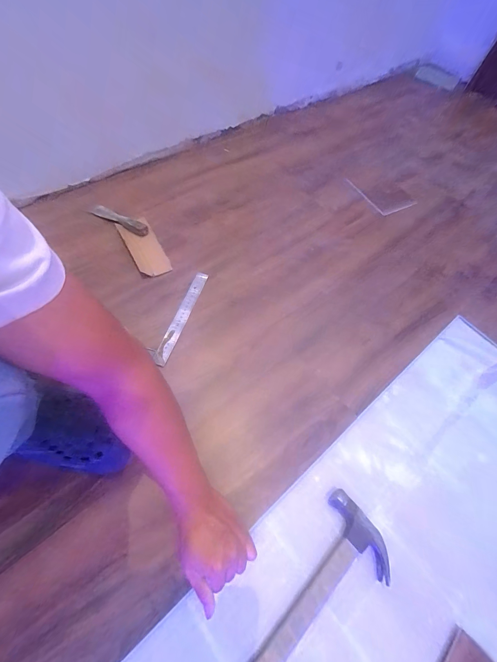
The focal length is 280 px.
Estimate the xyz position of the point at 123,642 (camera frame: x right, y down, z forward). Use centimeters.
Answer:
(-16.1, 40.1, 35.5)

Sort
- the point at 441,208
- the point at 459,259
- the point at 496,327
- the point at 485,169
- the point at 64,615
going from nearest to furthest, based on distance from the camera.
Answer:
the point at 64,615 → the point at 496,327 → the point at 459,259 → the point at 441,208 → the point at 485,169

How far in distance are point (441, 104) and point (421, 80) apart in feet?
0.507

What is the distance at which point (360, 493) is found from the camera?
18.89 inches

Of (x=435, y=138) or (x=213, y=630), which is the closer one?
(x=213, y=630)

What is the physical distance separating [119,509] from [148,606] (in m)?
0.131

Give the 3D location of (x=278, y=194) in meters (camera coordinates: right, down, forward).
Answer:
(0.088, -0.407, 0.822)

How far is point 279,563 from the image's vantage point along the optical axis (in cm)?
43.3

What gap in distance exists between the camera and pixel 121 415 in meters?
0.327

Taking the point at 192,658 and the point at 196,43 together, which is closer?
the point at 192,658

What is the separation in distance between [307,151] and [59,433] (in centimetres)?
104.6

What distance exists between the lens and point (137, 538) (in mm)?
417

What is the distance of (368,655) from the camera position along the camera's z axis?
388 mm

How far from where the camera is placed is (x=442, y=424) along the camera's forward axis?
542 mm

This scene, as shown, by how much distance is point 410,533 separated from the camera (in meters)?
0.459

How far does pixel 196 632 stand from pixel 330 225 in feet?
2.867

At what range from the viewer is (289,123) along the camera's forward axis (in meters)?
0.971

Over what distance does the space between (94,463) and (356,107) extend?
1393 millimetres

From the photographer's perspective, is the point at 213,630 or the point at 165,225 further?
the point at 165,225

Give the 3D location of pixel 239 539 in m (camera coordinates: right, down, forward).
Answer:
(-0.012, 0.296, 0.391)

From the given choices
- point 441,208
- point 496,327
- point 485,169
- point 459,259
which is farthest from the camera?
point 485,169

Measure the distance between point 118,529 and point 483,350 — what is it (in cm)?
79.4

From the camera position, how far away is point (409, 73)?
3.649 feet
